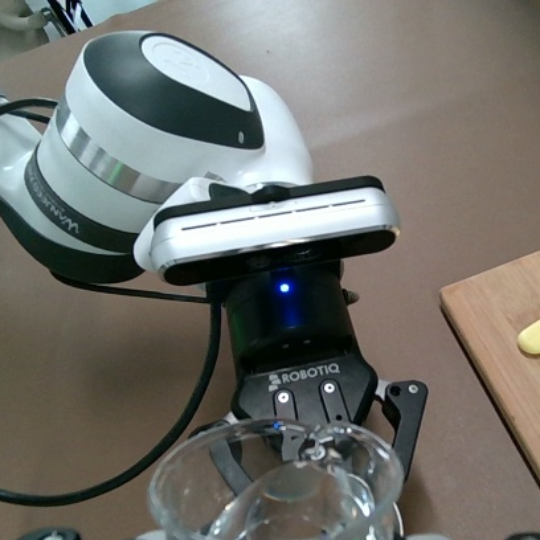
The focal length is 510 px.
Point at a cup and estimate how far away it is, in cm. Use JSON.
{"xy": [275, 512], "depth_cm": 13.9}
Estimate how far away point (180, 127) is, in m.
0.29
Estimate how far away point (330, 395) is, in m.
0.27
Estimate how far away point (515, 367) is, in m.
0.36
